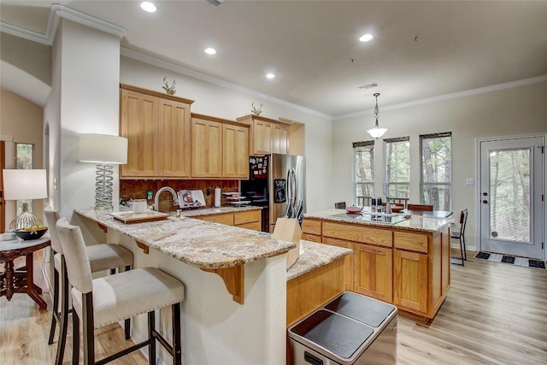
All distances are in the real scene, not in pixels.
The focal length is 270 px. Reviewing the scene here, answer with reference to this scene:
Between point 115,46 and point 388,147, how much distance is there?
5.27 meters

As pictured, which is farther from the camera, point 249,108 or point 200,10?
point 249,108

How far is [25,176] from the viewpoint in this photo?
3055 mm

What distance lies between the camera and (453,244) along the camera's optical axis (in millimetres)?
5160

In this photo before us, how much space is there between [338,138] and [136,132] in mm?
4827

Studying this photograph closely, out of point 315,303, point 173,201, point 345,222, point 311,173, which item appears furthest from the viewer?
point 311,173

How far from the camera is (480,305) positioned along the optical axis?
2793mm

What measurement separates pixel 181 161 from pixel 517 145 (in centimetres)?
535

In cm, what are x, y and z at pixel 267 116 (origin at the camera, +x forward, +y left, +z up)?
(511, 11, 125)

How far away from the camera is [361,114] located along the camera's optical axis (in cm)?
623

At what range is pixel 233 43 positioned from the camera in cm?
314

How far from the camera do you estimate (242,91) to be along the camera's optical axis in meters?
4.66

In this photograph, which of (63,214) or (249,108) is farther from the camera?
(249,108)

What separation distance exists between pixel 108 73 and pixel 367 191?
17.6 ft

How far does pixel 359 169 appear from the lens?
20.9 feet

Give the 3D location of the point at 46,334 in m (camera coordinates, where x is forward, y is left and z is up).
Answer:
(2.29, 1.94, -1.30)

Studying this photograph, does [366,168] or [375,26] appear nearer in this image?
[375,26]

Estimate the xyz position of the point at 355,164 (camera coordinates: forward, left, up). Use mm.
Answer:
(6410, -1951, 429)

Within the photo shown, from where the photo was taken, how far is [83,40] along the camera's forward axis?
2.66 metres

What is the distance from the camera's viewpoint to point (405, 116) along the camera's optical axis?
5.59 m

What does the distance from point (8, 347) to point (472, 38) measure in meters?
5.28

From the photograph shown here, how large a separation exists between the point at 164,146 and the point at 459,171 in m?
5.11

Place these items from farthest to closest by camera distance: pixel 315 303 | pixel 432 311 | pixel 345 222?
1. pixel 345 222
2. pixel 432 311
3. pixel 315 303
